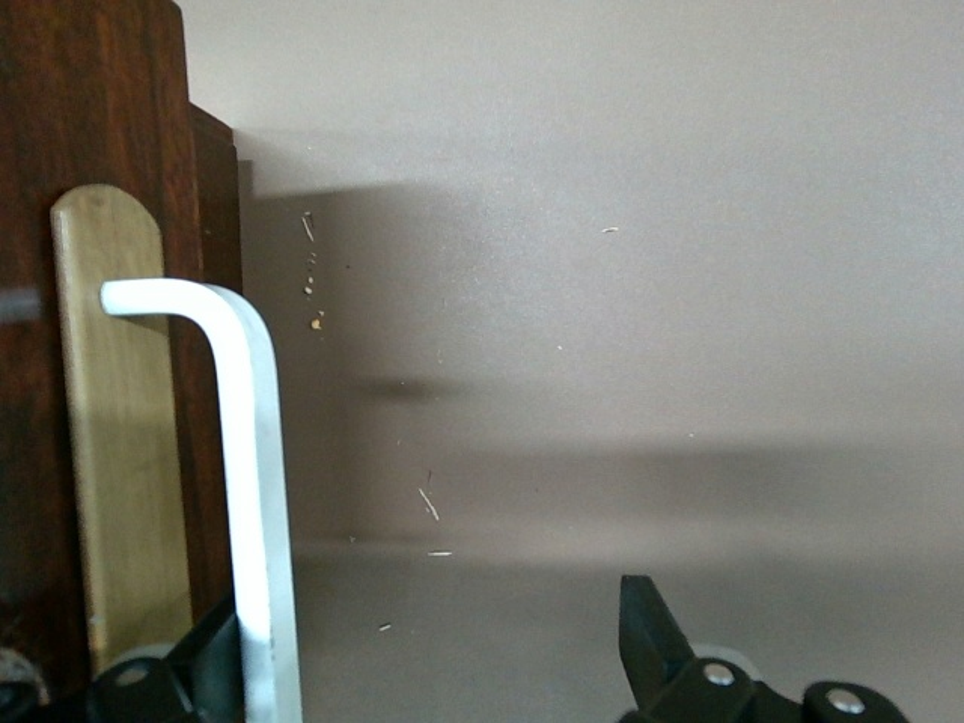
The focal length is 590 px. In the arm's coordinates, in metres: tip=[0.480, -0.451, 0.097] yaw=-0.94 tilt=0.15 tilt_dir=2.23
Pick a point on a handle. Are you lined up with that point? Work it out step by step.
Handle: at (249, 499)
Spot straight below the gripper: (498, 482)
Error right in the image: about -0.034 m
Error up in the image: about 0.038 m (as if seen from straight overhead; perspective puts the point's pixel below the landing spot)
Image right, in the arm's axes = (cos(yaw), sin(yaw)) = (cos(-0.94), sin(-0.94)) = (0.590, -0.808)
Image up, in the arm's axes = (-sin(yaw), cos(yaw)) = (0.808, 0.590)
Move = error right * image right + error up * image up = -0.034 * (0.590, -0.808) + 0.038 * (0.808, 0.590) = (0.011, 0.050) m
Target = tip + move = (0.480, -0.451) + (0.011, 0.050) = (0.491, -0.401) m
Length of the move = sqrt(0.011^2 + 0.050^2) = 0.051 m
Lined up (within 0.02 m)? 0.051 >= 0.02, so no
